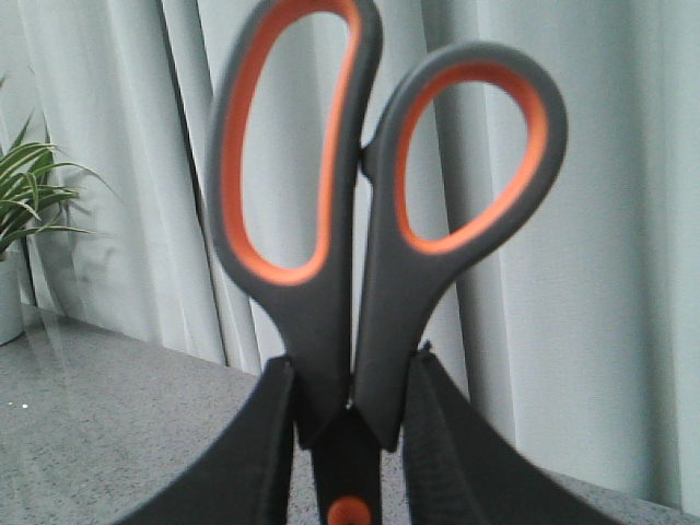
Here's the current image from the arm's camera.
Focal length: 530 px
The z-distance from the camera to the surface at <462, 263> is 12 centimetres.
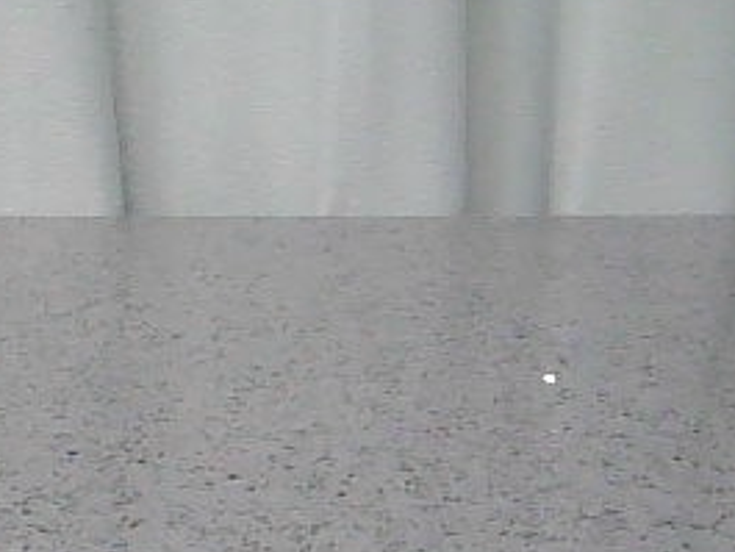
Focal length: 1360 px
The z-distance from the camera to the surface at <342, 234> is 60 centimetres.
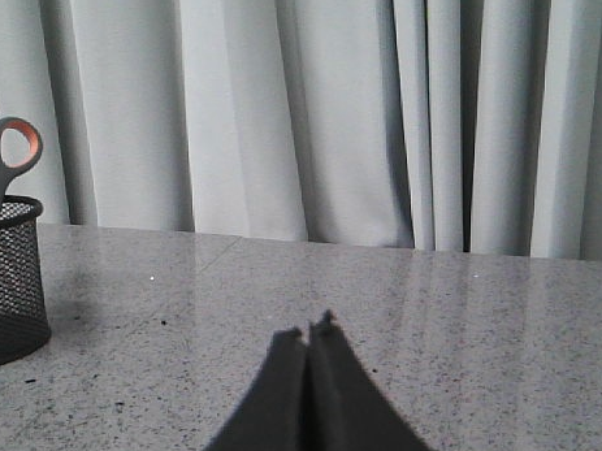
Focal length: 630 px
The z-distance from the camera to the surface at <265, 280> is 58 centimetres.
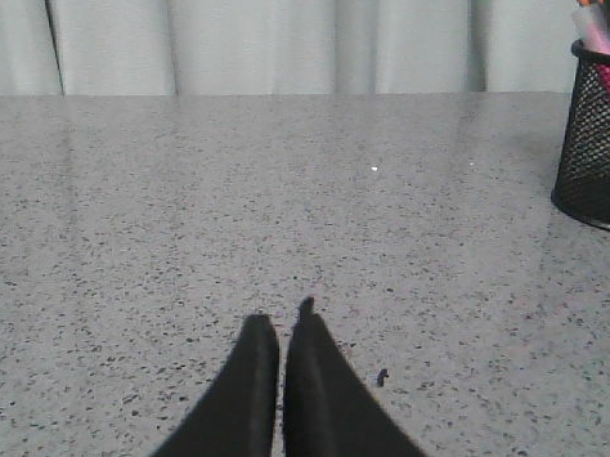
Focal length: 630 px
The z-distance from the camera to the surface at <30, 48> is 57 centimetres.
